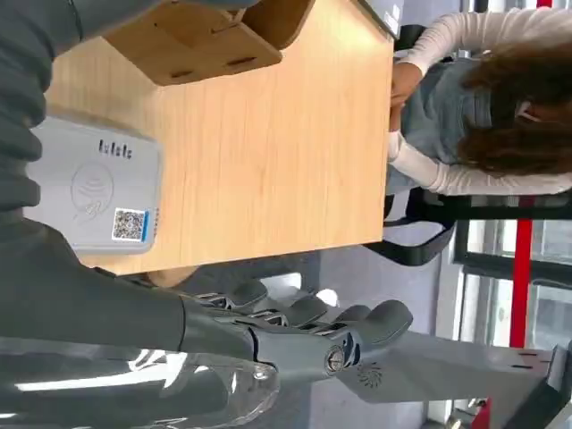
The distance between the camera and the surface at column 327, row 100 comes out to 508 mm.
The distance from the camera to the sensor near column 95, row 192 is 258 mm.
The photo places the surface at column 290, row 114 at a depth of 452 mm.
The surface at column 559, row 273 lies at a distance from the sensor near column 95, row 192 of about 3228 mm.
